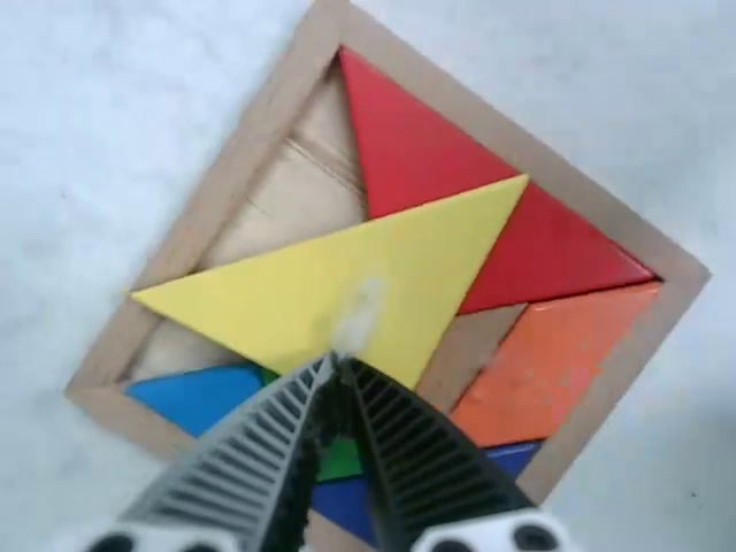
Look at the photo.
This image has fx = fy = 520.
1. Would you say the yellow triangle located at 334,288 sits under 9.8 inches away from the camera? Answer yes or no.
Yes
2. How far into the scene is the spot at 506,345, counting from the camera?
About 5.0 inches.
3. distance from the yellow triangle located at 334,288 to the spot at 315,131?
approx 1.5 inches
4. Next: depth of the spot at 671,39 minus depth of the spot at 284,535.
My estimate is 1.3 inches.
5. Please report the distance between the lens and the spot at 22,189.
Looks like 4.9 inches.
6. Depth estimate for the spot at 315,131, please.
The camera is 4.9 inches from the spot at 315,131.
